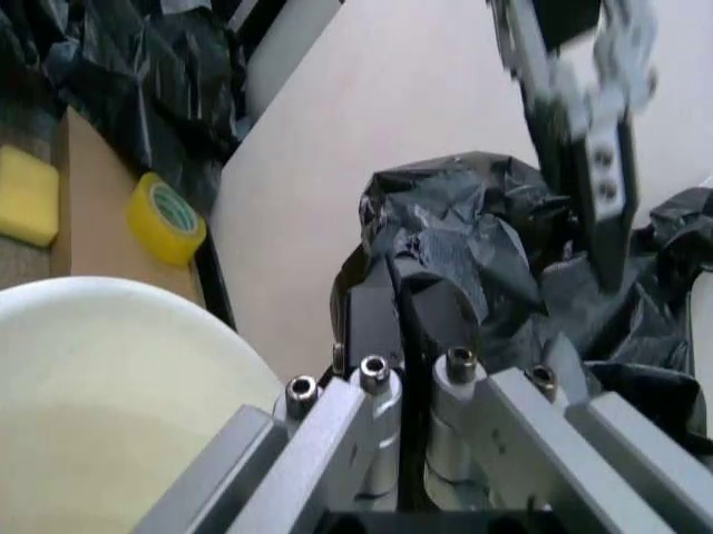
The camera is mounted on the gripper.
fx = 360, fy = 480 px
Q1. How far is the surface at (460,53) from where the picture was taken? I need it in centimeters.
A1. 54.2 centimeters

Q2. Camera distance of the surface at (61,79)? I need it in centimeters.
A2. 60.0 centimeters

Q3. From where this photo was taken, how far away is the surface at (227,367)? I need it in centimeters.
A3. 27.5 centimeters

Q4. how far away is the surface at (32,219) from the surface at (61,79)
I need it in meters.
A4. 0.222 meters

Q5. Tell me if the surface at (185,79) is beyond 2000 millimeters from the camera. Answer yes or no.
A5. No

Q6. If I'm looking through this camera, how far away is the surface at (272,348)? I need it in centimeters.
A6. 62.6 centimeters

